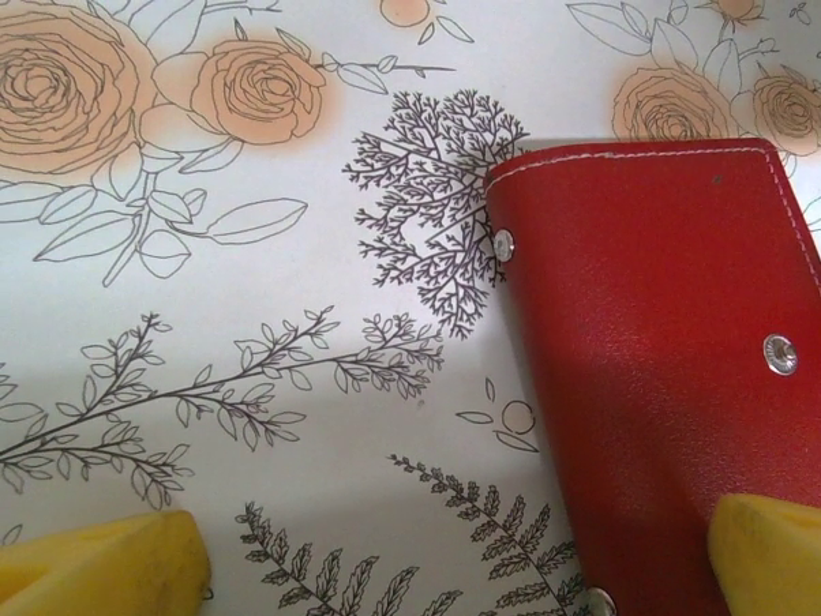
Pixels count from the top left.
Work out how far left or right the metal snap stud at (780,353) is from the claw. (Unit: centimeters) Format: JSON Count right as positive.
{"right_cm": 7.0}
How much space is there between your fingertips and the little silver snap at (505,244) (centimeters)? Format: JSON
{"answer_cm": 5.5}
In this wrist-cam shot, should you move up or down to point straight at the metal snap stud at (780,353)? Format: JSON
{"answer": "up"}
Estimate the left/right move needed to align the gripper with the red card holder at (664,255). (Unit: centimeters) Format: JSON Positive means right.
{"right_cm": 4.4}
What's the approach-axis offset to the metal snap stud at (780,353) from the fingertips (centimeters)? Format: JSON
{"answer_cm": 2.9}
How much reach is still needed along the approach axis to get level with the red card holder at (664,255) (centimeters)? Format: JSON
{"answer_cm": 3.6}
